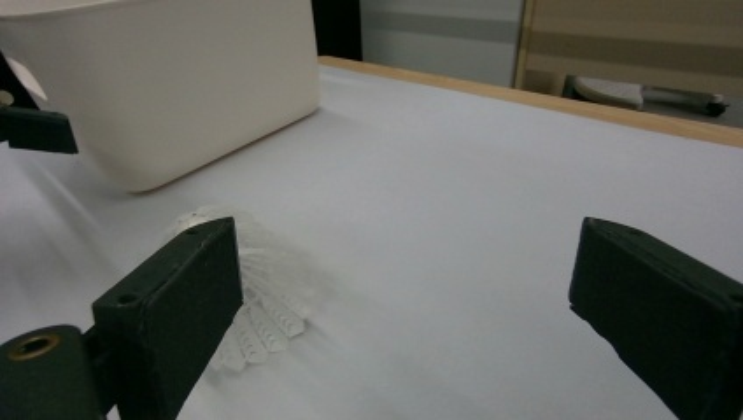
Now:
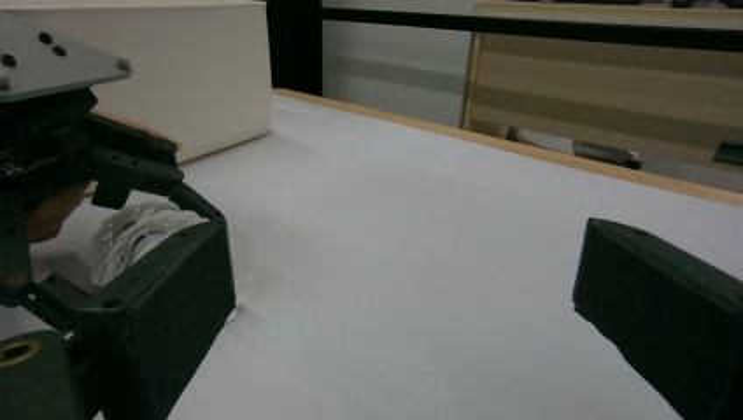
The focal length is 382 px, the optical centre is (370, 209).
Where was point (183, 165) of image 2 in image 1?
[233, 154]
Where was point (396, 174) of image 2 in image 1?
[458, 152]
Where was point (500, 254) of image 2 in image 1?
hidden
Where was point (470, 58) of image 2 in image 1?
[524, 2]
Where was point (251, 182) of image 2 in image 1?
[304, 170]
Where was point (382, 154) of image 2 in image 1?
[440, 129]
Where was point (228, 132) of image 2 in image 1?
[276, 115]
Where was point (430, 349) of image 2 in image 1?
[519, 370]
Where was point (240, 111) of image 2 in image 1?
[287, 91]
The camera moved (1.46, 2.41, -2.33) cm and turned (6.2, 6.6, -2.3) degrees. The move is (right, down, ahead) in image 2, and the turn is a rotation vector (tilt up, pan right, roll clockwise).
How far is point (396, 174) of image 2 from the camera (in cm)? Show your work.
Same point in image 1: (458, 152)
Lens distortion: small
With the camera's turn undone = (458, 152) rotated by (-6.2, -6.6, 2.3) degrees = (413, 197)
Disparity in y = 197 - 174 = 23 px
Pixels from centre = 197 - 209 = -12 px
Depth = (focal length · move down - pixels from centre · move ahead) / disparity = (382 · 2.41 - (-12) · (-2.33)) / 23 = (920.62 - 27.96) / 23 = 892.66 / 23 = 38.8 cm
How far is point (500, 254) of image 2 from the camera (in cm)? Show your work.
Same point in image 1: hidden, so can't triangulate
Depth ≈ 27.0 cm
